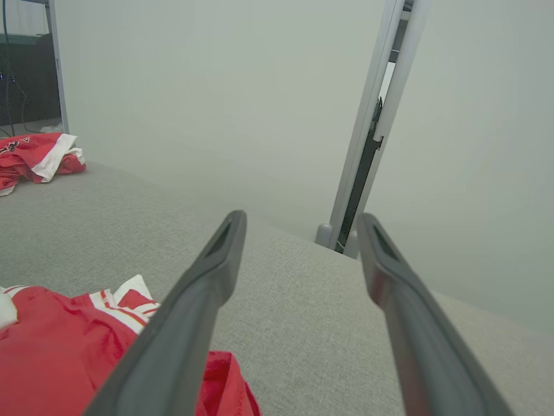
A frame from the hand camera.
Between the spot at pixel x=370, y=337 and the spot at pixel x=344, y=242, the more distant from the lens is the spot at pixel x=344, y=242.
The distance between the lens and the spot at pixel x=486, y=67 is 496 mm.
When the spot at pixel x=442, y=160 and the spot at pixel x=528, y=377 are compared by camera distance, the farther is the spot at pixel x=442, y=160.
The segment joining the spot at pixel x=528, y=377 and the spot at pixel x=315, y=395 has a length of 238 mm.
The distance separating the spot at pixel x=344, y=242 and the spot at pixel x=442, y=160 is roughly 329 mm.
